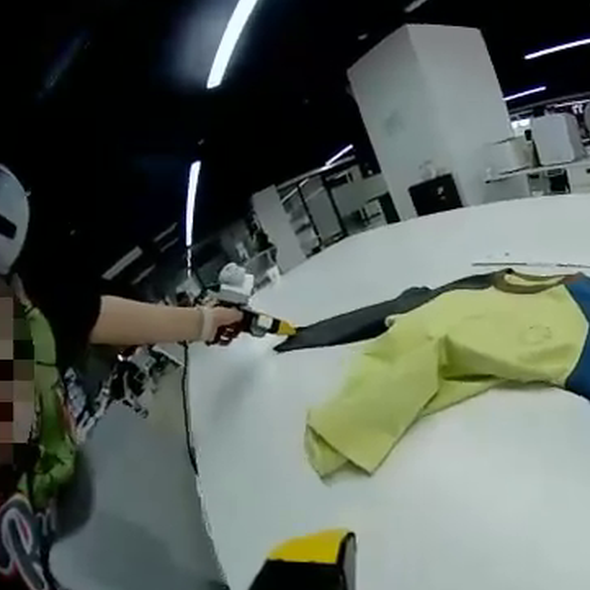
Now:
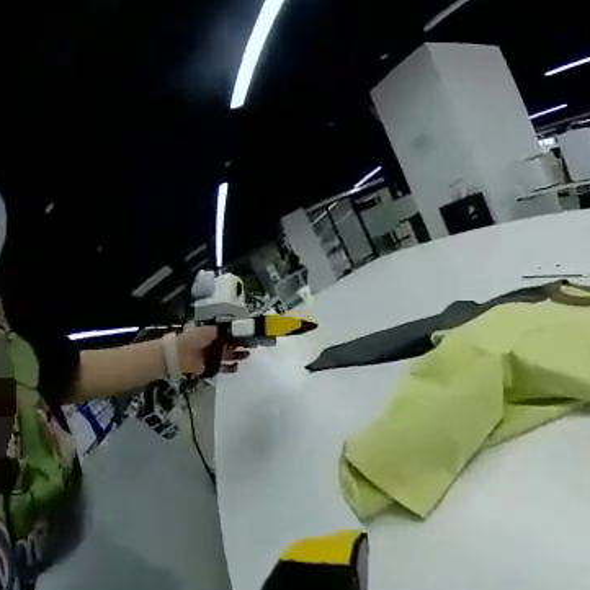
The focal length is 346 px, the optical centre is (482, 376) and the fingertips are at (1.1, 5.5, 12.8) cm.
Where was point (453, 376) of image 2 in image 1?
[399, 357]
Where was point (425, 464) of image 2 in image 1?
[373, 430]
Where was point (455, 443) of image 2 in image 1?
[397, 413]
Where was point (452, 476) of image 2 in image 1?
[394, 439]
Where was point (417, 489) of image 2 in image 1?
[366, 449]
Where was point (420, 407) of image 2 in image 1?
[371, 385]
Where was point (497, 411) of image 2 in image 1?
[433, 385]
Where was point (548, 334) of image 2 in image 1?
[484, 320]
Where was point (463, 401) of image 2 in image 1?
[406, 378]
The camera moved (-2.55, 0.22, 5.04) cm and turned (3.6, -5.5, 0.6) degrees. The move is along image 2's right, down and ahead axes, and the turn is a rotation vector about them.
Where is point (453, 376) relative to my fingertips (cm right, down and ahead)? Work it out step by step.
Match in image 1: (399, 357)
Lens distortion: too large to triangulate
Depth ≈ 29.1 cm
Right of the camera = (x − centre x) × depth / focal length = (453 − 482) × 29.1 / 346 = -2.4 cm
Down from the camera = (y − centre y) × depth / focal length = (376 − 376) × 29.1 / 346 = 0.0 cm
From the fingertips = (right, down, depth) − fingertips = (-2.4, 0.0, 29.1) − (1.1, 5.5, 12.8) = (-3.5, -5.5, 16.3) cm
Would the fingertips close on that exact spot? no
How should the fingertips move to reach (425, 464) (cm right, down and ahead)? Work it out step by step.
Match in image 1: (373, 430)
Lens distortion: too large to triangulate
Depth ≈ 22.8 cm
Right of the camera ≈ -3.9 cm
Down from the camera ≈ 6.0 cm
From the fingertips = (right, down, depth) − fingertips = (-3.9, 6.0, 22.8) − (1.1, 5.5, 12.8) = (-5.0, 0.5, 10.0) cm
Would the fingertips close on that exact spot? no
